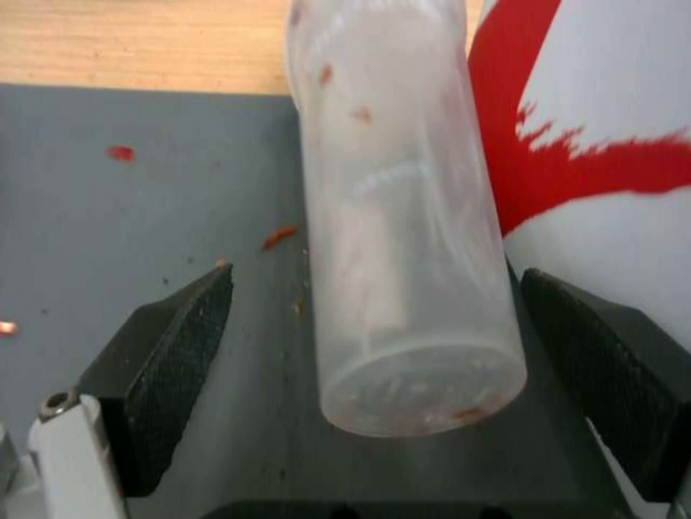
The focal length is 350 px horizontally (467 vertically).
Question: What's the straight distance from the surface at (108, 114) over to the surface at (571, 216)?
Answer: 27.3 centimeters

Question: Say the depth of the surface at (108, 114).
Answer: 23.5 centimeters

Question: Quick one: the surface at (22, 80) or the surface at (490, 369), which is farther out from the camera?
Answer: the surface at (22, 80)

Question: how far away is the surface at (571, 216) from the camera in this shot
Answer: 10.9 centimeters

Question: Of the surface at (190, 331) and the surface at (519, 242), which is a longer way from the camera?
Answer: the surface at (519, 242)

Question: How much distance separates the camera from the surface at (638, 163)?
Answer: 8.6 centimeters

Question: The surface at (519, 242) and the surface at (638, 163): distance?
Answer: 5.1 centimeters

Question: distance from the surface at (190, 331) to the surface at (490, 369)?
Answer: 8.5 centimeters

